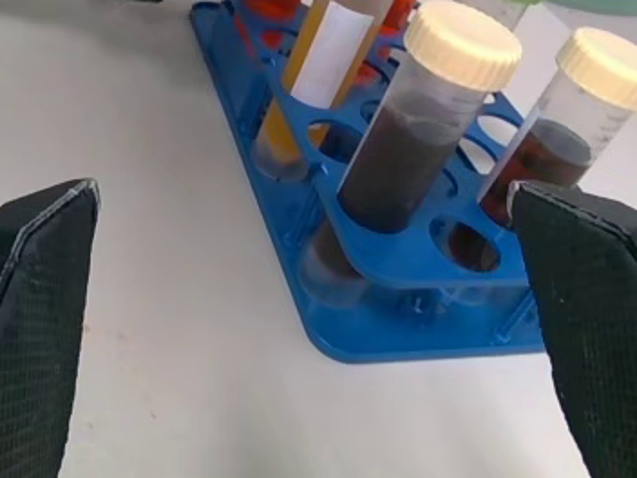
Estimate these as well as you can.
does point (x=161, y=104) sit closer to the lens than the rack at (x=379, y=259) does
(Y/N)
N

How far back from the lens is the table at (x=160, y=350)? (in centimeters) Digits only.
23.5

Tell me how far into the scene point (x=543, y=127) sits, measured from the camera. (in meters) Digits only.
0.260

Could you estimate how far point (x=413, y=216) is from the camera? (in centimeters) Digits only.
25.4

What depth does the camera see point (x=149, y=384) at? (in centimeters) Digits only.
22.5

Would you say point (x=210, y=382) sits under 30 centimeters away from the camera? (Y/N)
Y

